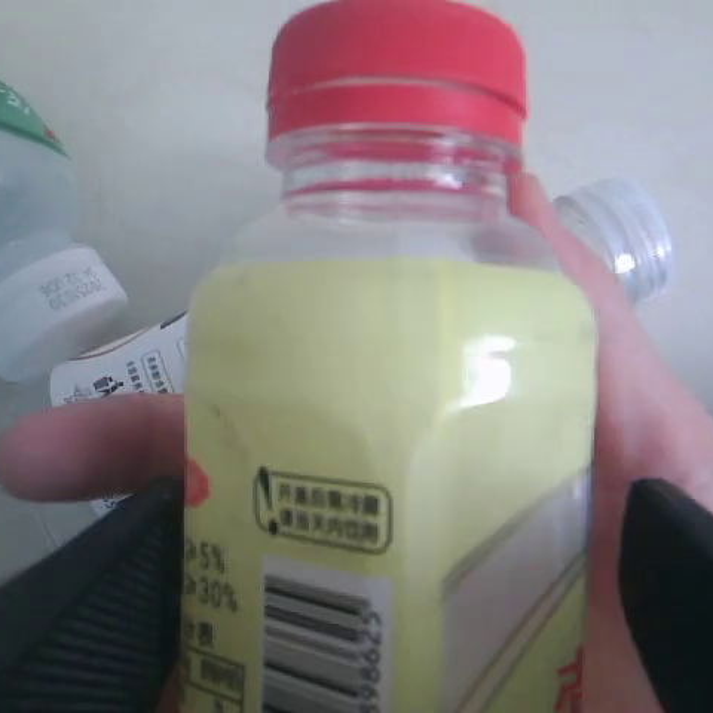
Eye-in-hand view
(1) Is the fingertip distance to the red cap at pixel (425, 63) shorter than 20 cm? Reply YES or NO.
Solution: YES
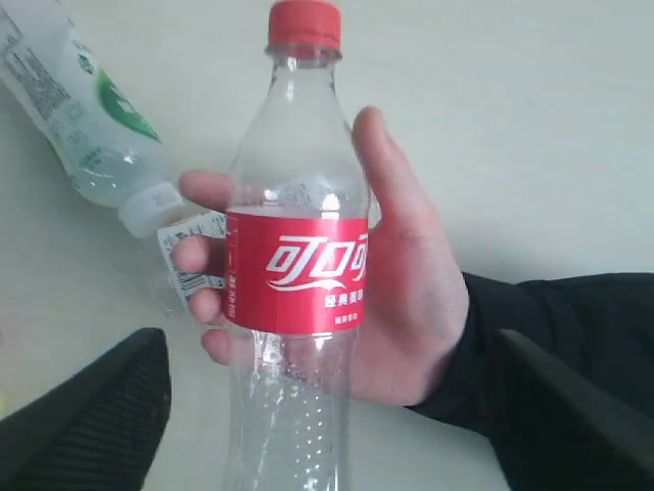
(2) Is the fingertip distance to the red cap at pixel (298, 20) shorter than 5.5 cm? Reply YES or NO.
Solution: NO
